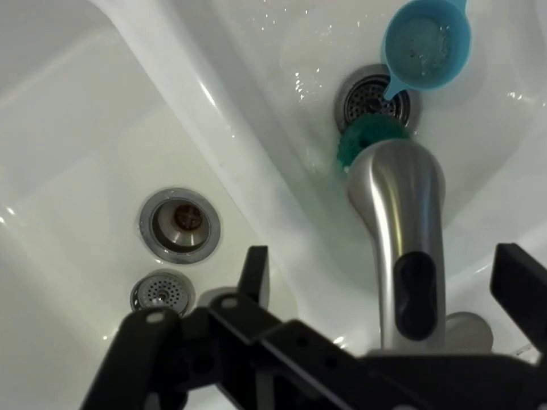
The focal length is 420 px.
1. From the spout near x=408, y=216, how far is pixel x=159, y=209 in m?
approx. 0.46 metres
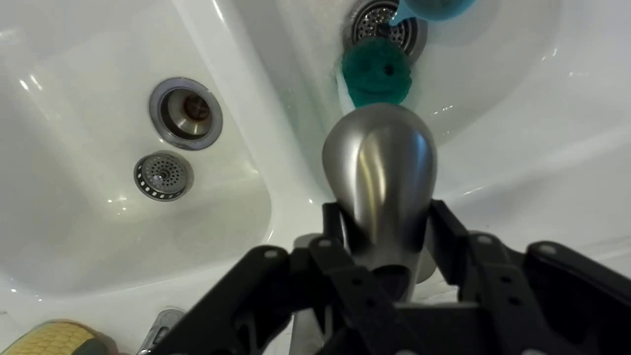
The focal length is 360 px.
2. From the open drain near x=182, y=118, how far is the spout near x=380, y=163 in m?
approx. 0.49 metres
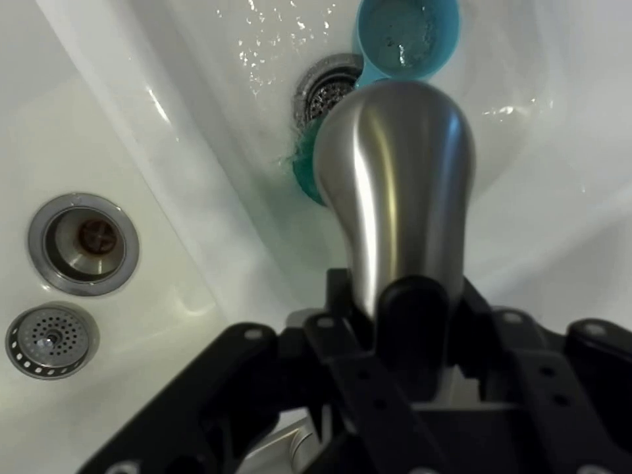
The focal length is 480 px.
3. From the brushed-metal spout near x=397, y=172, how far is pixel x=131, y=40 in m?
approx. 0.26 metres
